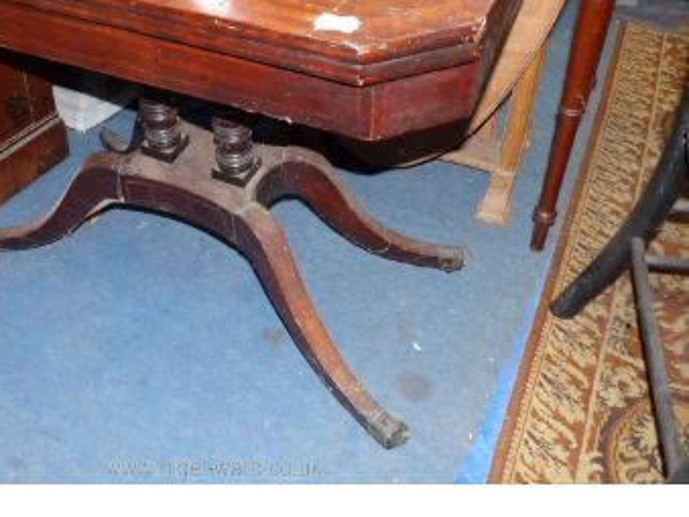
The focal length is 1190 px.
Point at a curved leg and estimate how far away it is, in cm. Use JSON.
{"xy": [307, 322], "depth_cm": 177.5}
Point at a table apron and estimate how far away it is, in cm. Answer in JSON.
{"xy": [196, 66], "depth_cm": 144.5}
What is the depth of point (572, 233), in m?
2.061
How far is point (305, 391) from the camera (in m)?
1.812
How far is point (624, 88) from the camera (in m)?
2.451
